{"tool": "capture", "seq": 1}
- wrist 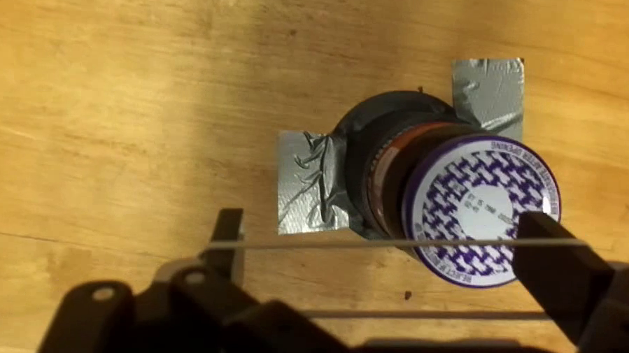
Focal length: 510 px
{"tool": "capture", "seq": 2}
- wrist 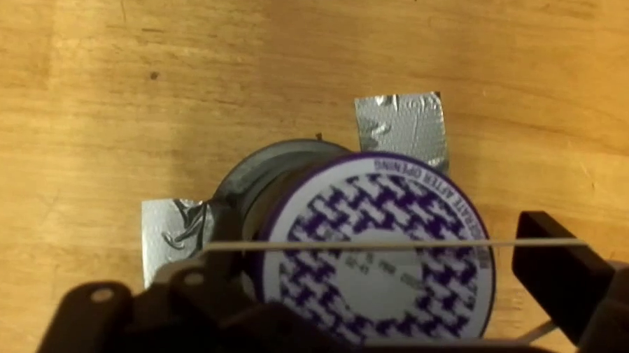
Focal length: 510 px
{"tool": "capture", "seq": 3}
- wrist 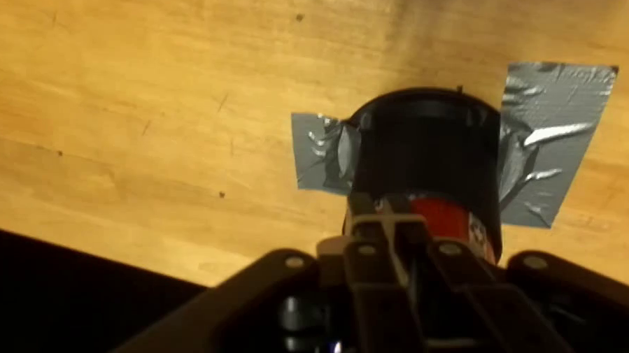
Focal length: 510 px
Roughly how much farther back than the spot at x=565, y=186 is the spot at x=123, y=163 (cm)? 8.3 cm.
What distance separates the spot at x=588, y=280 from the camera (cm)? 11.0 cm.
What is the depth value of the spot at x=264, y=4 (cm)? 26.9 cm.
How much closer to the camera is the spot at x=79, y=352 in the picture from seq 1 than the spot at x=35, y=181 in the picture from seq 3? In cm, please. 36.9 cm.
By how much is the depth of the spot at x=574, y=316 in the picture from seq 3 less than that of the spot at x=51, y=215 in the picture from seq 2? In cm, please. 14.9 cm.
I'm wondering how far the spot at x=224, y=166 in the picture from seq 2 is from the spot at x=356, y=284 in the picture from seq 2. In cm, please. 14.4 cm.
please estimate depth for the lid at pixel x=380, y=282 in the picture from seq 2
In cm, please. 14.6 cm.
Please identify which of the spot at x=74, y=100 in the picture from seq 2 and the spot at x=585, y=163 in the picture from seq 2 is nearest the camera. The spot at x=74, y=100 in the picture from seq 2.
